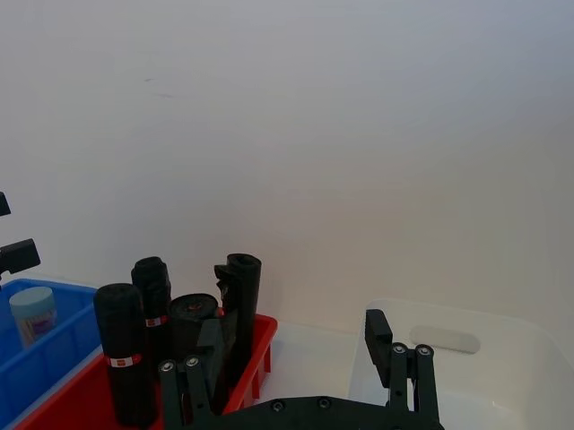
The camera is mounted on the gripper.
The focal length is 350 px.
Of the two, the surface at (326, 58) and the surface at (85, 167), the one nearest the camera is the surface at (326, 58).
From where the picture was taken, the surface at (207, 136) is about 0.529 m away.
Along the camera's viewing axis, the surface at (287, 138) is 0.496 m out.
The depth of the surface at (86, 122) is 0.581 m.
